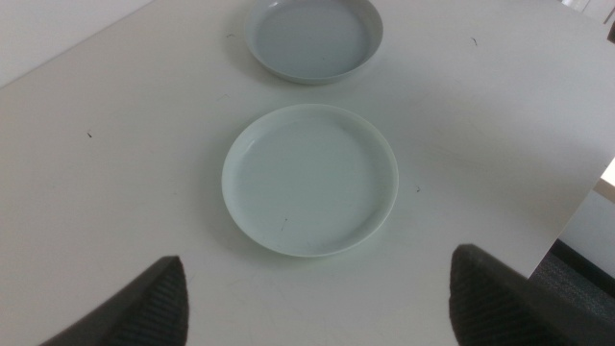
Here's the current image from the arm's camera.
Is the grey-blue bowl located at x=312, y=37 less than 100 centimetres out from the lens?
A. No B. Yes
B.
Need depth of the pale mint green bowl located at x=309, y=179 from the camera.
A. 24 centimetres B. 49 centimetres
B.
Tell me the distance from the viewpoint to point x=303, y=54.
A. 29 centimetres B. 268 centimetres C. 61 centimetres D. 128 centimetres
C.
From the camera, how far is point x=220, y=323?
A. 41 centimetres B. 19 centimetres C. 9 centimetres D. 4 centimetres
A.
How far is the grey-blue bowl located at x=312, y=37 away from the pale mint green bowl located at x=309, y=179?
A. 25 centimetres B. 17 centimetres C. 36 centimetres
A.
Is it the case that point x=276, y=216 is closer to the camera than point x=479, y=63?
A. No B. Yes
B.
